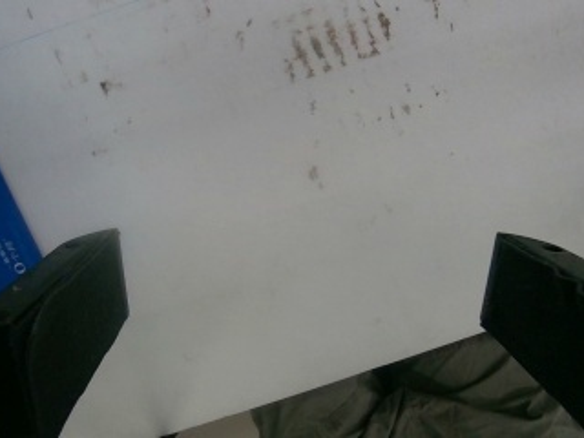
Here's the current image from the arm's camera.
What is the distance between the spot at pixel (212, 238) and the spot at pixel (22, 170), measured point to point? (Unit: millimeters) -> 130
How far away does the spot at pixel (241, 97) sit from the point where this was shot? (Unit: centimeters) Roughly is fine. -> 25
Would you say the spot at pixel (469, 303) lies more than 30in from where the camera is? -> No.
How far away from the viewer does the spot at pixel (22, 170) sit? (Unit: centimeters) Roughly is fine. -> 24
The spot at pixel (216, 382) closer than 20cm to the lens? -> No.
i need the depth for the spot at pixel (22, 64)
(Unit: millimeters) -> 229
